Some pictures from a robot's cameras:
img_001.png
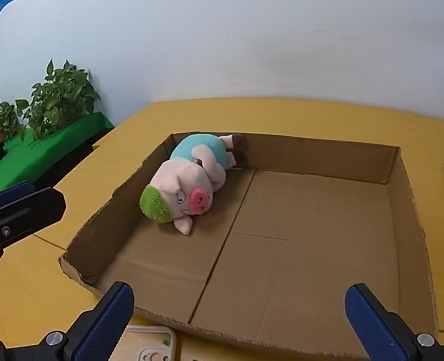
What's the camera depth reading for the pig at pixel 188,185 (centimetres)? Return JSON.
{"estimate_cm": 37.1}
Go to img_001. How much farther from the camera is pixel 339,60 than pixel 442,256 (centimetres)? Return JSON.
{"estimate_cm": 46.9}
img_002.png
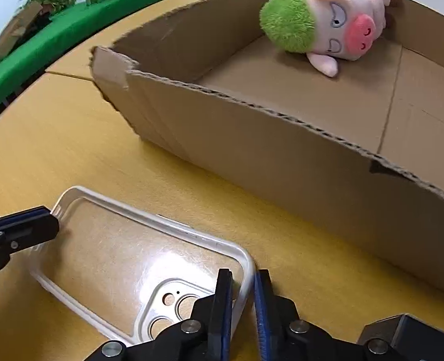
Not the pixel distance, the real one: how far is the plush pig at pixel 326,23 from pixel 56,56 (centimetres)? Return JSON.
{"estimate_cm": 92.1}
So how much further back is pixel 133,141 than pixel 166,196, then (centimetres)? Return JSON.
{"estimate_cm": 3.8}
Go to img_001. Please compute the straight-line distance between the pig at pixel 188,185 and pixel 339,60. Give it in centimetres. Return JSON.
{"estimate_cm": 71.6}
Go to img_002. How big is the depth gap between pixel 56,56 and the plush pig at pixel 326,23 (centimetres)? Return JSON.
{"estimate_cm": 52.5}
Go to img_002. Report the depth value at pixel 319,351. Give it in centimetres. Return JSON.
{"estimate_cm": 5.5}
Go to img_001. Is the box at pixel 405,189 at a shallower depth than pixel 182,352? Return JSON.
{"estimate": false}
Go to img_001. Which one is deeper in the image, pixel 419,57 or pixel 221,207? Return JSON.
{"estimate": "pixel 419,57"}
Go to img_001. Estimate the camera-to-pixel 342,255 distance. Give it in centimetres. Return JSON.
{"estimate_cm": 30.9}
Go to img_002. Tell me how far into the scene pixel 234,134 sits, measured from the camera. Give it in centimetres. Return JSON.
{"estimate_cm": 8.9}
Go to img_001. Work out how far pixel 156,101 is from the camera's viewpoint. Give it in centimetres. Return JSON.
{"estimate_cm": 110.2}
